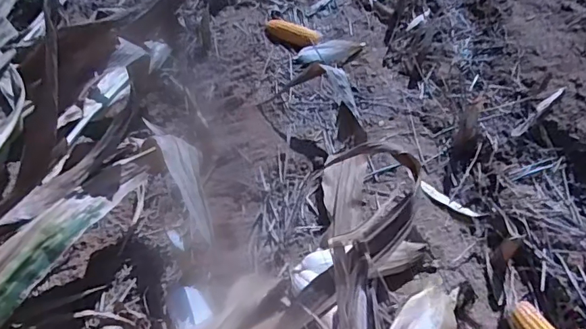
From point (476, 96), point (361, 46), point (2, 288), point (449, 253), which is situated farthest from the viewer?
point (361, 46)

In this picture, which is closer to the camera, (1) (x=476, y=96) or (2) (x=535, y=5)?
(1) (x=476, y=96)

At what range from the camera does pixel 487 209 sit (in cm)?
97.3

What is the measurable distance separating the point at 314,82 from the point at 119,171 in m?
0.60

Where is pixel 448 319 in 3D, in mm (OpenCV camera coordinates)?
(235, 235, 756)

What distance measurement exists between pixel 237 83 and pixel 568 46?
84.2cm

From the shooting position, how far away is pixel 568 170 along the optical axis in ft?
3.35

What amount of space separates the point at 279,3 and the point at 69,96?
722mm

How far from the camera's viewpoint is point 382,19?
139.9cm

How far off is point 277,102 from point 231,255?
16.00 inches

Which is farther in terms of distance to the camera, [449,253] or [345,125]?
[345,125]

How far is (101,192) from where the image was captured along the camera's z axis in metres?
0.70

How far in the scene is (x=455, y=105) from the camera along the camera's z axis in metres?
1.15

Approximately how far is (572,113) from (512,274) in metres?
0.41

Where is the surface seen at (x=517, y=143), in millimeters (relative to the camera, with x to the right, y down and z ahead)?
(480, -44, 1070)

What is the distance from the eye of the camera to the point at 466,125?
3.362 feet

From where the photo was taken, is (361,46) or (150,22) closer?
(150,22)

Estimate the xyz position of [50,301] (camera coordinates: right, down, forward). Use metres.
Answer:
(-0.355, 0.201, 0.731)

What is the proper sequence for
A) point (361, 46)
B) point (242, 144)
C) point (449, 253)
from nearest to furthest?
point (449, 253) → point (242, 144) → point (361, 46)

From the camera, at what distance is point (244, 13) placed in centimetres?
135.3

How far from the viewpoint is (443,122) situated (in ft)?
3.65

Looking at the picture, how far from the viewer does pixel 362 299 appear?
260 mm

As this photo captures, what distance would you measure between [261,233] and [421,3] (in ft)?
2.85
